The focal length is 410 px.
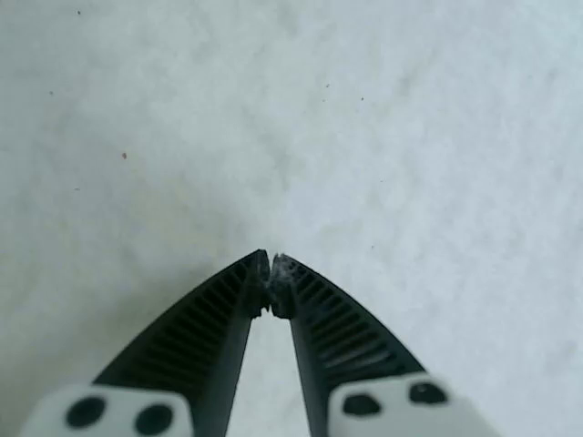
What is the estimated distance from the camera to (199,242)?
0.514 feet

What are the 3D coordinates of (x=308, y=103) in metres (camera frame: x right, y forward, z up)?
(0.003, 0.171, 0.048)

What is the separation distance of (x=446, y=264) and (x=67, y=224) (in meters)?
0.148

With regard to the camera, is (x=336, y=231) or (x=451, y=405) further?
(x=336, y=231)

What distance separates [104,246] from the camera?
0.491 ft

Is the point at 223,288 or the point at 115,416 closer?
the point at 115,416

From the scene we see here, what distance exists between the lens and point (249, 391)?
158mm

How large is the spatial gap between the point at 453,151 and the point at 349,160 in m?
0.047

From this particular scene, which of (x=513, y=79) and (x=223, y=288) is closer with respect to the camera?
(x=223, y=288)

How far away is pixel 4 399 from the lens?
139 mm

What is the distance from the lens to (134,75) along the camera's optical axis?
0.516 feet

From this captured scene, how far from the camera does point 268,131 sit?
16.6cm

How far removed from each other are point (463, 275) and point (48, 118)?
0.566ft

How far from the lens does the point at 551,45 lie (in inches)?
7.76

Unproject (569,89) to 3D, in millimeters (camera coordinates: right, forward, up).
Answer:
(128, 196, 62)

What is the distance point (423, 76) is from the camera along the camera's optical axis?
0.602 feet

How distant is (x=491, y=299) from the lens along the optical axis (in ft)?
0.581

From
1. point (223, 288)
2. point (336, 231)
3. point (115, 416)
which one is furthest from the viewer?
point (336, 231)

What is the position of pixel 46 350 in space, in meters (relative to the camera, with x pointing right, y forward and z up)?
(-0.088, 0.143, -0.046)

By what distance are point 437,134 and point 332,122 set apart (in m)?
0.046

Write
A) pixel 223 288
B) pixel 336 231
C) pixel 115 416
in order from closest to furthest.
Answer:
1. pixel 115 416
2. pixel 223 288
3. pixel 336 231

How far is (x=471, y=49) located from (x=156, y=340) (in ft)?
0.581

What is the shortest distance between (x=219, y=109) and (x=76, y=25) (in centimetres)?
6.1
